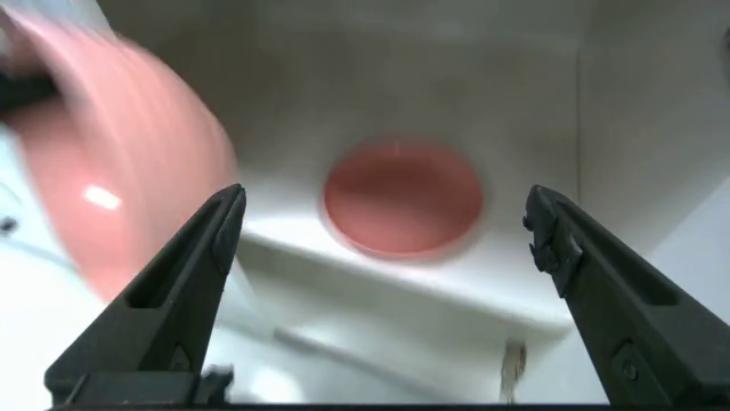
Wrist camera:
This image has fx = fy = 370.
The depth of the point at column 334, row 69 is 55.9 cm.
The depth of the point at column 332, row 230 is 37.4 cm.
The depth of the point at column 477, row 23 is 61.4 cm.
